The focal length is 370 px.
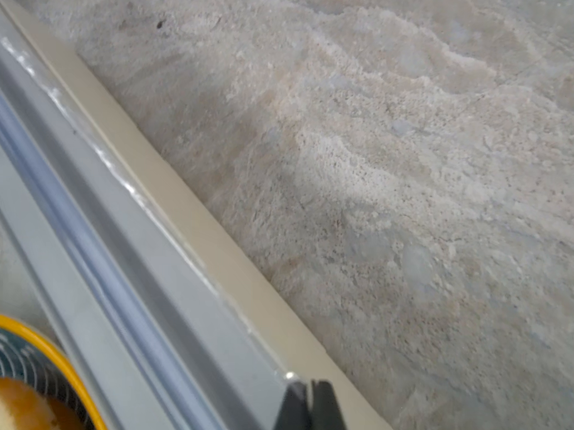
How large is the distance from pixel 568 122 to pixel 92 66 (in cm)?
26.1

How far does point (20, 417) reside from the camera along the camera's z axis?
0.15m

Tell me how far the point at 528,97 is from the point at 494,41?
0.03 metres

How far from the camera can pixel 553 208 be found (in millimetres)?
152

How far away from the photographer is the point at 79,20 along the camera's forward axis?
0.25 m

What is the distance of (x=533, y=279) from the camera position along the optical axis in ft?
0.49

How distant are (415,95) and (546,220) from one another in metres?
0.08

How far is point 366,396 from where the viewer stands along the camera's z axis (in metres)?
0.16

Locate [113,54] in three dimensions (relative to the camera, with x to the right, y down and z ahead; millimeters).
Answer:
(-105, -92, 233)

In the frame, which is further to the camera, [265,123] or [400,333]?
[265,123]

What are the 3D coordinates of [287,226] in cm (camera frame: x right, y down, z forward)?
(0.1, 0.5, 18.3)

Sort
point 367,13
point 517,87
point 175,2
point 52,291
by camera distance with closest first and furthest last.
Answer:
point 52,291
point 517,87
point 367,13
point 175,2

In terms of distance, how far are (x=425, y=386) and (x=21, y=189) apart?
17.3 centimetres

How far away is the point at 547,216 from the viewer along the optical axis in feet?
0.50

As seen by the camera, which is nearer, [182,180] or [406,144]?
[406,144]

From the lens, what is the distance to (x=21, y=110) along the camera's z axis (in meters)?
0.15

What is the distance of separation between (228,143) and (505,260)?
0.14 metres

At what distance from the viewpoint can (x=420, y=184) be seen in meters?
0.17

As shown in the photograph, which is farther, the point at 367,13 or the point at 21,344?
the point at 367,13

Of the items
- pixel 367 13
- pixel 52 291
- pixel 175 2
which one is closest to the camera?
pixel 52 291

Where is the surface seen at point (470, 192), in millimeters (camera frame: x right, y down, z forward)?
(83, -9, 162)

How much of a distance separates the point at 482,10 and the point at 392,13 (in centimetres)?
4.5

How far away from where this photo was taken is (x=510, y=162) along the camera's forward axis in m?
0.16
